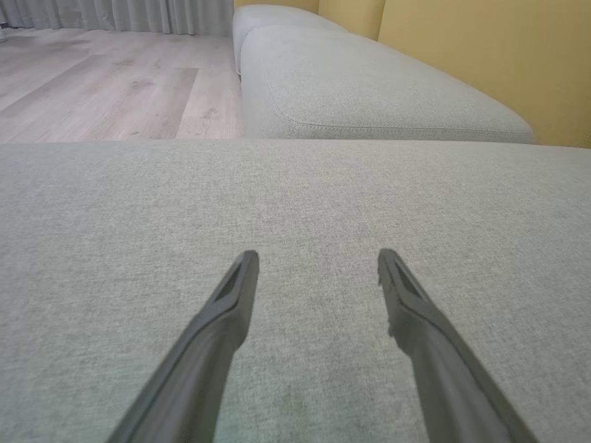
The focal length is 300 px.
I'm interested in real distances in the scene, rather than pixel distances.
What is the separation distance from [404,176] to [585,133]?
0.58m

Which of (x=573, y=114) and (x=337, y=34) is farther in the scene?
(x=337, y=34)

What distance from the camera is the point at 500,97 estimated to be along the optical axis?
714 millimetres

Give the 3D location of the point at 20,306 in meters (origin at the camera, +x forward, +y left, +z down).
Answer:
(0.138, 0.125, 0.038)

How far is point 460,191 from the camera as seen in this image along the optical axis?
236mm

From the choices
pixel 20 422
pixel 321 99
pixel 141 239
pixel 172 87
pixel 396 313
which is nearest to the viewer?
pixel 396 313

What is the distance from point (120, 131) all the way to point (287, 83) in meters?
0.88

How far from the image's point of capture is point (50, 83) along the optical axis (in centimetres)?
159.9

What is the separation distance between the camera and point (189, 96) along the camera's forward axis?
158.5cm

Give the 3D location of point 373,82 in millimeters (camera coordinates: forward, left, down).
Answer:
(590, -155, -273)

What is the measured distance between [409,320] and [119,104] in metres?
1.67

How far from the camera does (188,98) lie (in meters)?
1.57

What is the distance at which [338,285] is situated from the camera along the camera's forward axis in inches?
6.05

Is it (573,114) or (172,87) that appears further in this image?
(172,87)

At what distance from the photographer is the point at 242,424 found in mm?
104

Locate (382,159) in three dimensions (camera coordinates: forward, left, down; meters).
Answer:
(0.285, -0.084, -0.059)

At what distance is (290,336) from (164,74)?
2.14 m

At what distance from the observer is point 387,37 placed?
1.30 m

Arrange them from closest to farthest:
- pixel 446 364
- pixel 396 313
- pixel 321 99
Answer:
1. pixel 446 364
2. pixel 396 313
3. pixel 321 99

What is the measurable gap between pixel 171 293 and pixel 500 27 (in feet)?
3.15

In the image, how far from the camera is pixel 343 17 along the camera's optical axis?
69.79 inches

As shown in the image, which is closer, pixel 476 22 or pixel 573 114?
pixel 573 114

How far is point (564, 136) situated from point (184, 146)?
72.3 centimetres
